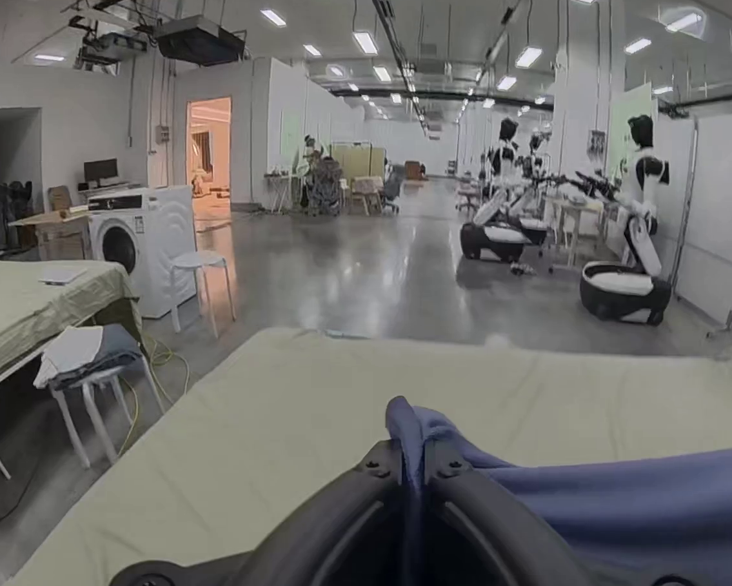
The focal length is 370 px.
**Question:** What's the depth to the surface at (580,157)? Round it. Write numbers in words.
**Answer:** five hundred three centimetres

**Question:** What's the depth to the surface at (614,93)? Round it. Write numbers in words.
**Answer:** four hundred forty-seven centimetres

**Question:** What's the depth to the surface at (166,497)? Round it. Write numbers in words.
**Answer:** fifty-one centimetres

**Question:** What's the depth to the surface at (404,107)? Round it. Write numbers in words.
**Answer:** seven hundred sixty-five centimetres

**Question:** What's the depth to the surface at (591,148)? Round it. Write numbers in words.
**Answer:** four hundred ninety-one centimetres

